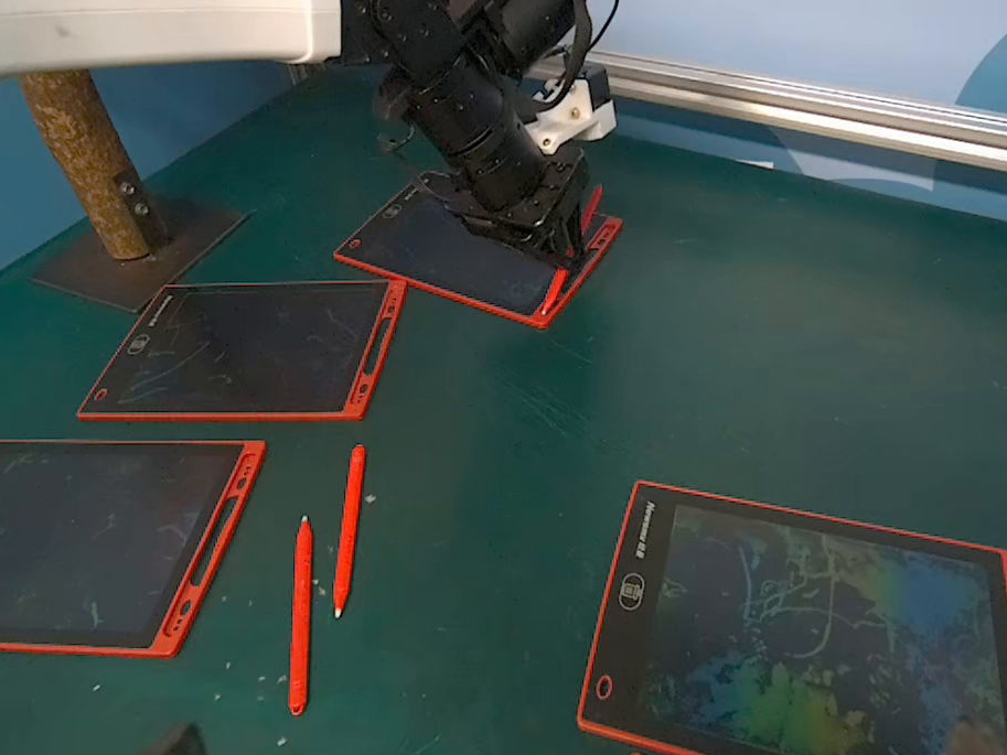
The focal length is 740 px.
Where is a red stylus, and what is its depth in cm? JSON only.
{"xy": [354, 484], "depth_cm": 49.4}
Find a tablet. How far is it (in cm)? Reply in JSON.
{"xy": [61, 548], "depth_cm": 47.6}
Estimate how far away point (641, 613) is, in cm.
41.7
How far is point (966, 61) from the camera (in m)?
0.592
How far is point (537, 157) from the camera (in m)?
0.512
